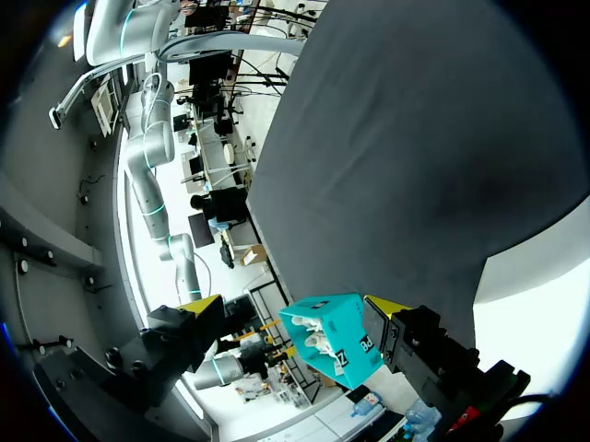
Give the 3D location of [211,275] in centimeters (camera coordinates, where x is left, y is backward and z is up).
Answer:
(141.1, -308.1, -86.5)

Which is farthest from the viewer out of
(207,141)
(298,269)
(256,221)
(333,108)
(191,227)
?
(207,141)

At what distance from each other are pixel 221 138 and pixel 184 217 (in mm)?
2031

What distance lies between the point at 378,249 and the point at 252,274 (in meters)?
3.173

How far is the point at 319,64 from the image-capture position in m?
0.379

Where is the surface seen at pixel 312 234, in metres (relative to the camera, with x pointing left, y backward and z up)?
(-0.065, -0.676, -0.030)

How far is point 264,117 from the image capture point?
2276 millimetres

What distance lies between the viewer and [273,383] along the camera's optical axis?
8.735 feet

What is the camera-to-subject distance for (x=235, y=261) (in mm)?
3202

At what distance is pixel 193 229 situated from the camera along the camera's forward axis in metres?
3.080

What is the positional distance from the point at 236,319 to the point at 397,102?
2.488m

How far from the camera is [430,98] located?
0.699 ft

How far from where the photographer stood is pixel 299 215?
2.332ft

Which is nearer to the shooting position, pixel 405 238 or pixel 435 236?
pixel 435 236

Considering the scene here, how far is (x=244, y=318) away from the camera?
2.234 meters

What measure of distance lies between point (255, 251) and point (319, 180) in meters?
2.307

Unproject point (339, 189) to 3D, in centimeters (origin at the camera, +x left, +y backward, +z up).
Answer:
(-12.1, -49.2, 9.5)

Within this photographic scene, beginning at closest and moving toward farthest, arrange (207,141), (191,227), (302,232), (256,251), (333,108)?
(333,108) → (302,232) → (256,251) → (191,227) → (207,141)

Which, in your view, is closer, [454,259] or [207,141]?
[454,259]

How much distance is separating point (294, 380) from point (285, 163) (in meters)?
3.223

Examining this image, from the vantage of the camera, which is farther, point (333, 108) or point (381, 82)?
point (333, 108)

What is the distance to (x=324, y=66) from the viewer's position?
0.369 m

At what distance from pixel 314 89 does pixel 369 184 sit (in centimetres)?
30.1
